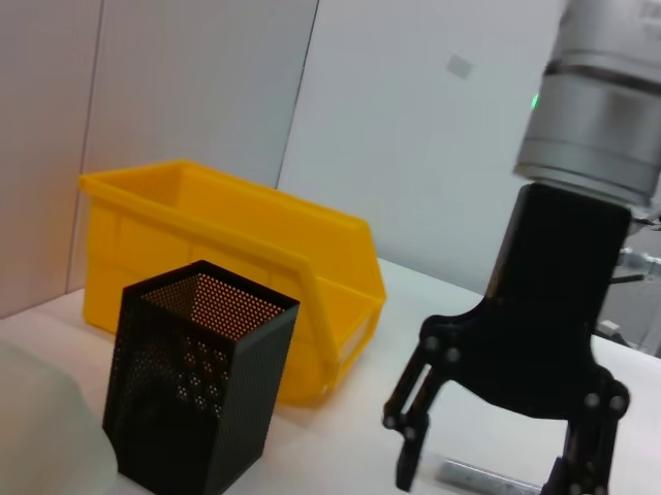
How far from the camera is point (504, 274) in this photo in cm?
26.3

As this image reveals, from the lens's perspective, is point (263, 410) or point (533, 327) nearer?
point (533, 327)

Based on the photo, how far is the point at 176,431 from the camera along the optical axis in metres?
0.333

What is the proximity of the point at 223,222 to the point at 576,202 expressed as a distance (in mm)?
370

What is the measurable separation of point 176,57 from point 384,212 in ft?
1.275

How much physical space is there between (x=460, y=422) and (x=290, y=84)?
50.3 cm

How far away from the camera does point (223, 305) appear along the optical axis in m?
0.390

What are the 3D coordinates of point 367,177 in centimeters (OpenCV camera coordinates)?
(6.0, -9.9, 86.1)

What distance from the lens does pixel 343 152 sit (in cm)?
86.1

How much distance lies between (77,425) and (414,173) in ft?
2.006

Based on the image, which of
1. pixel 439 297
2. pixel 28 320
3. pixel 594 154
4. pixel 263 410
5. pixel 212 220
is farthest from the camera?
pixel 439 297

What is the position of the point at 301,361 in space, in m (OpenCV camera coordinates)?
(-0.016, 0.078, 0.436)

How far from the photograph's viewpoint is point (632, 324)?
2.316m

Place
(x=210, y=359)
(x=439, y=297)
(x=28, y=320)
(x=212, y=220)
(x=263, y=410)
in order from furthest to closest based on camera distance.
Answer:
(x=439, y=297), (x=212, y=220), (x=28, y=320), (x=263, y=410), (x=210, y=359)

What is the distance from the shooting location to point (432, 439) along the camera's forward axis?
468 millimetres

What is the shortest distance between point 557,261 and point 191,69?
0.443 metres

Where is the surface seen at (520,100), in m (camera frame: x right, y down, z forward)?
(0.241, -0.184, 0.779)

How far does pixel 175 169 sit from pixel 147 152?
4.1cm

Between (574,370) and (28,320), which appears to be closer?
(574,370)

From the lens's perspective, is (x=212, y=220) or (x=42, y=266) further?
(x=212, y=220)

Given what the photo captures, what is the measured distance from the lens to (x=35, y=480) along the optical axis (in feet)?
0.993

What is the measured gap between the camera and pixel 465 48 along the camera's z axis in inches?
30.75

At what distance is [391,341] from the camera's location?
0.612m
